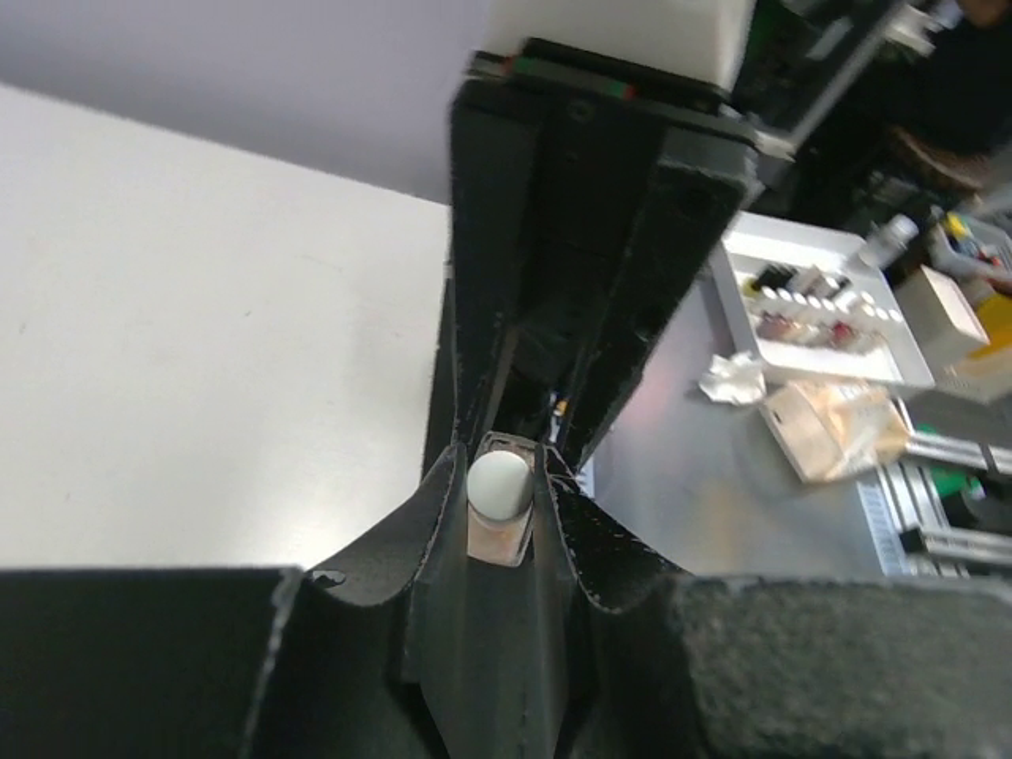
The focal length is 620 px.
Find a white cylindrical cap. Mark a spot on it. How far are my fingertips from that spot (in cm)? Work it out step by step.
Where the fingertips would meet: at (502, 460), depth ~ 14.9 cm
White cylindrical cap: at (500, 481), depth ~ 14.4 cm
Forward = object depth - fingertip depth = 14.4 - 14.9 = -0.5 cm
Right of the fingertips ~ 0.0 cm
Down from the fingertips ~ 0.4 cm
Straight-line distance = sqrt(forward**2 + right**2 + down**2) = sqrt((-0.5)**2 + 0.0**2 + 0.4**2) = 0.6 cm
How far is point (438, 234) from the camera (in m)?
0.707
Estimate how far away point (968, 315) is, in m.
2.001
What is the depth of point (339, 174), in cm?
71.7
